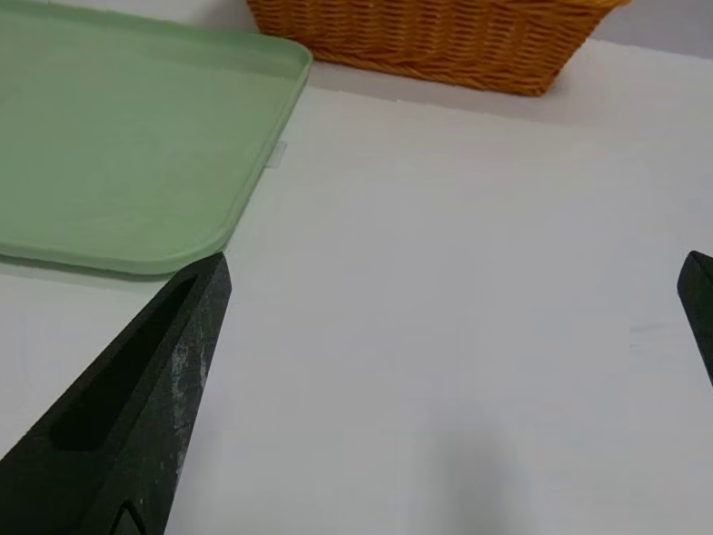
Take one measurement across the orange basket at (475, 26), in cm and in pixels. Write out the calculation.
Physical span ≈ 24.1 cm
Edge pixels: (261, 30), (592, 30)
Span in the image = 592 - 261 = 331 px
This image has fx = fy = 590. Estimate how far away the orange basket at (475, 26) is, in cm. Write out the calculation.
Distance = focal length · physical span / span in the image = 590 · 24.1 / 331 = 43.0 cm
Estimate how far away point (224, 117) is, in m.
0.36
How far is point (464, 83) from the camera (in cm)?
44.8
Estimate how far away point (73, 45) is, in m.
0.41
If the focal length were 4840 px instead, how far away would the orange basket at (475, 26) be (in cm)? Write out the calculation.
Distance = focal length · physical span / span in the image = 4840 · 24.1 / 331 = 352.4 cm
